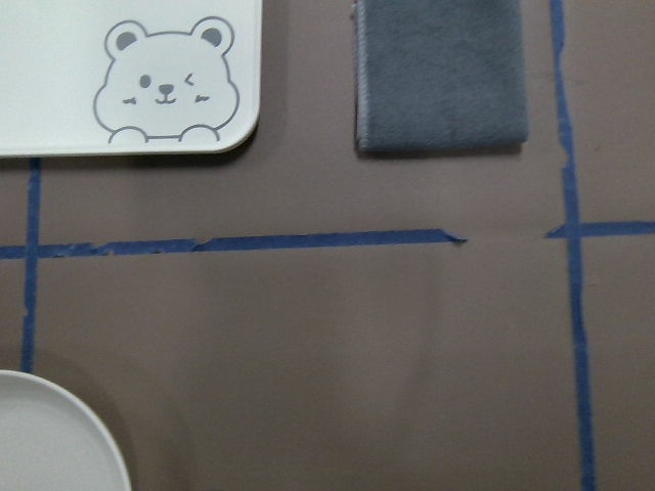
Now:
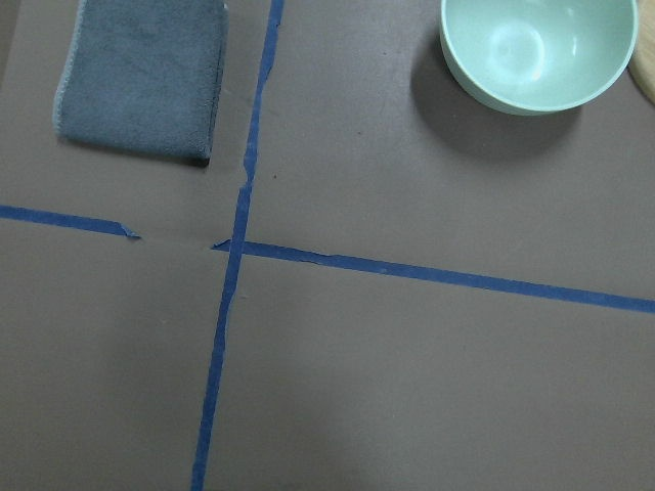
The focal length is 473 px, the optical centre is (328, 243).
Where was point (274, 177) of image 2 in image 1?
[597, 149]
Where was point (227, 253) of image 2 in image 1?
[564, 239]
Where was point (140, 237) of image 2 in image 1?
[467, 240]
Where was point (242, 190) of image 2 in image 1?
[564, 169]
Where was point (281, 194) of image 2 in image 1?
[610, 166]
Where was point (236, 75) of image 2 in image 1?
[530, 51]
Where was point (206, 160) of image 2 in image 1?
[520, 145]
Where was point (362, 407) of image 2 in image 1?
out of view
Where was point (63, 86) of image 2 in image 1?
[363, 97]
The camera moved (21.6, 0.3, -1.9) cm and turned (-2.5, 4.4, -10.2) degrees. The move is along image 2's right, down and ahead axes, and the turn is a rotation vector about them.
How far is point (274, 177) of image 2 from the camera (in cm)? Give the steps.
Same point in image 1: (597, 149)
Lens distortion: small
Corrected for the turn = (597, 149) rotated by (2.5, -4.4, 10.2) degrees = (566, 176)
Disparity in x = 566 - 274 = 292 px
Pixels from centre = 566 - 328 = 238 px
Depth = (focal length * move right - pixels from centre * move ahead) / disparity = (473 * 21.6 - 238 * (-1.9)) / 292 = (10216.8 - (-452.2)) / 292 = 10669 / 292 = 36.5 cm
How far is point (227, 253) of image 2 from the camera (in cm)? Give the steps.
Same point in image 1: (564, 239)
Lens distortion: small
Corrected for the turn = (564, 239) rotated by (2.5, -4.4, 10.2) degrees = (519, 256)
Disparity in x = 519 - 227 = 292 px
Pixels from centre = 519 - 328 = 191 px
Depth = (focal length * move right - pixels from centre * move ahead) / disparity = (473 * 21.6 - 191 * (-1.9)) / 292 = (10216.8 - (-362.9)) / 292 = 10579.7 / 292 = 36.2 cm
